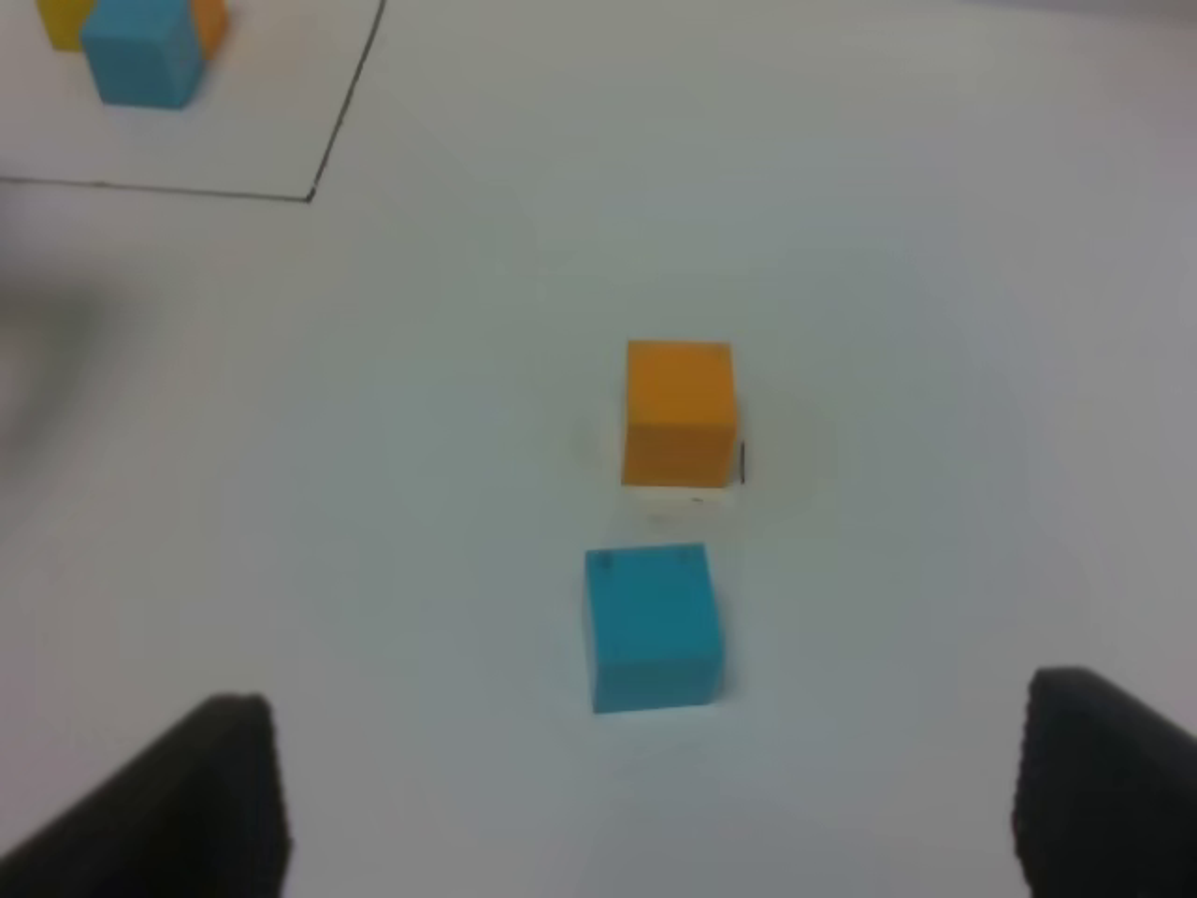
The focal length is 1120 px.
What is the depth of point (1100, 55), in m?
0.634
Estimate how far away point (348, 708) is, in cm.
37.6
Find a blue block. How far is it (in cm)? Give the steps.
Position in the image: (649, 625)
Endpoints: (650, 546), (661, 707)
Span in the image = √((661 - 650)² + (707 - 546)²) = 161 px
Real span ≈ 5.3 cm
Distance from the camera = focal length · real span / span in the image = 1120 · 5.3 / 161 = 36.9 cm
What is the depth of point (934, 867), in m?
0.347
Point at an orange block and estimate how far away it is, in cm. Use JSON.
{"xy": [677, 410], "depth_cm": 40.9}
